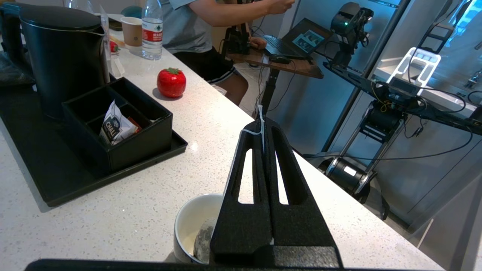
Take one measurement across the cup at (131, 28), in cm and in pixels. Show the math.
Real size ≈ 9.2 cm
Edge pixels: (131, 17), (131, 46)
Apparent size = 46 - 17 = 29 px
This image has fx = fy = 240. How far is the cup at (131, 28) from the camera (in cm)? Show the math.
Depth = focal length * real size / apparent size = 240 * 9.2 / 29 = 76.1 cm
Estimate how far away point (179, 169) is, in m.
0.453
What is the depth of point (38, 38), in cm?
39.0
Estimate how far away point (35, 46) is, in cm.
40.0
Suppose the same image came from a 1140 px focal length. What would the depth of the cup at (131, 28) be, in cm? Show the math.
Depth = focal length * real size / apparent size = 1140 * 9.2 / 29 = 361.7 cm
